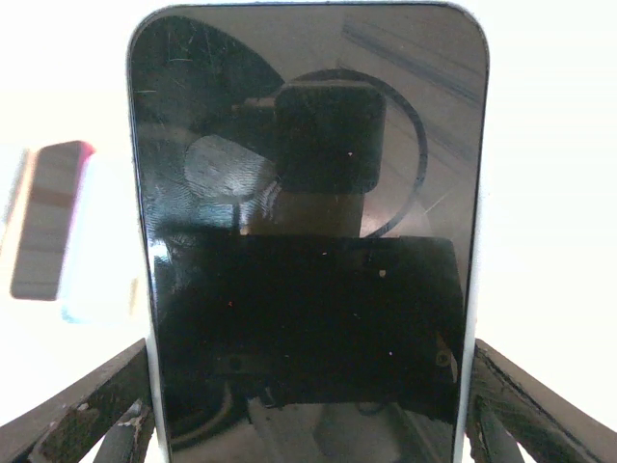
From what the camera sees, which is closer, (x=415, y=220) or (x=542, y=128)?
(x=415, y=220)

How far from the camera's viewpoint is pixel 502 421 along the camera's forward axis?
0.073 metres

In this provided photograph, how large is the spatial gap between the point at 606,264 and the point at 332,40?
194 mm

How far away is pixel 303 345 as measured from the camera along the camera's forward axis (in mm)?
83

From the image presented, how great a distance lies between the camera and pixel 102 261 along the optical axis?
313 millimetres

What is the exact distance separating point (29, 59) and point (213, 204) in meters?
0.502

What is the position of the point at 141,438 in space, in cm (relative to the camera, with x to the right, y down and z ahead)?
(-3.6, 4.5, 8.2)

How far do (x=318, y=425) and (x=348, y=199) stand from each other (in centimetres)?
5.2

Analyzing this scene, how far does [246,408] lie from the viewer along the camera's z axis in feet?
0.280

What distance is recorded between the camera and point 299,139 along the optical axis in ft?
0.243

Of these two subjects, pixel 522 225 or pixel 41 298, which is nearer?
pixel 522 225

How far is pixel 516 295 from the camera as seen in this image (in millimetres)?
200

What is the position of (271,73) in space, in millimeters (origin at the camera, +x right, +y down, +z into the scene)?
(-7, -30, 72)

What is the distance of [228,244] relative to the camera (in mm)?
78

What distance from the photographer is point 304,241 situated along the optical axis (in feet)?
0.256

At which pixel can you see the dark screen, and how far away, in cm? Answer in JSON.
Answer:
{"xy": [308, 193], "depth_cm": 7.6}

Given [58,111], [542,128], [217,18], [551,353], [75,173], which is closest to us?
[217,18]
